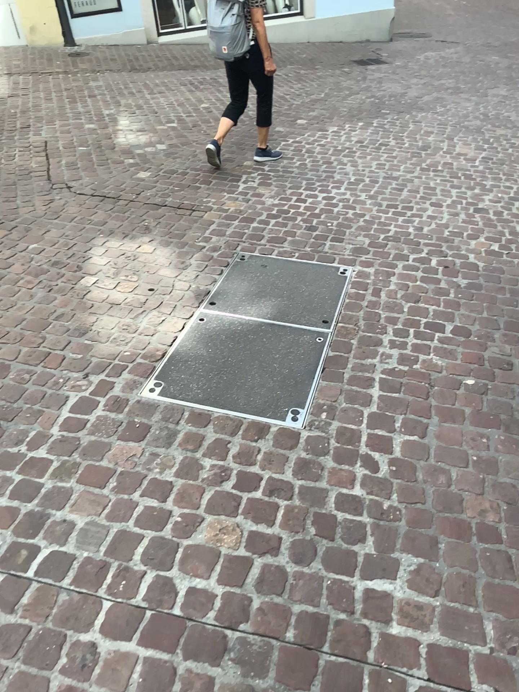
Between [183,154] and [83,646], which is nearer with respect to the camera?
[83,646]

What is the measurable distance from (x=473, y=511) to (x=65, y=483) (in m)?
1.29

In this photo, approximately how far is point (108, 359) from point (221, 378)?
50cm

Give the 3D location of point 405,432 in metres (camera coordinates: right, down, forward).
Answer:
(0.53, 0.34, 2.06)

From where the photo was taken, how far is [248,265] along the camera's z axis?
10.3ft

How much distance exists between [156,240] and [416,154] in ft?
8.33

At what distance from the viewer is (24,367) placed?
93.5 inches

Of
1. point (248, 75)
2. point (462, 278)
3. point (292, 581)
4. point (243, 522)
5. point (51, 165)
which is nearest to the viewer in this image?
point (292, 581)

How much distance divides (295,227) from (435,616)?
2.50 meters

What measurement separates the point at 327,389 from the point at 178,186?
2.39 m

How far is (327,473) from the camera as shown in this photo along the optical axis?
190cm

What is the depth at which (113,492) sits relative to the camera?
6.01 feet

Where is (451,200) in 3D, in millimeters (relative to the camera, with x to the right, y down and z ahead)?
(1316, -944, 3910)

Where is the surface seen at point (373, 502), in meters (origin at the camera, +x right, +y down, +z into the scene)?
(0.36, 0.52, 1.80)

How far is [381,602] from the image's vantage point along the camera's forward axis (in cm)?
152

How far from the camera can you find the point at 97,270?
306 cm

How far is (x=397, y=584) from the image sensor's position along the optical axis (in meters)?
1.57

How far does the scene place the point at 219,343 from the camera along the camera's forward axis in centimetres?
253

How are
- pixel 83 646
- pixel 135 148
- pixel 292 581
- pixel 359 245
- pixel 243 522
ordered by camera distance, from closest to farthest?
pixel 83 646 → pixel 292 581 → pixel 243 522 → pixel 359 245 → pixel 135 148

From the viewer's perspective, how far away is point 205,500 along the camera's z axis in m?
1.81

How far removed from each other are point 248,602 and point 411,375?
117 centimetres

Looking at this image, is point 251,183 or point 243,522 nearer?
point 243,522

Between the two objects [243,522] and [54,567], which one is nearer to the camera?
[54,567]
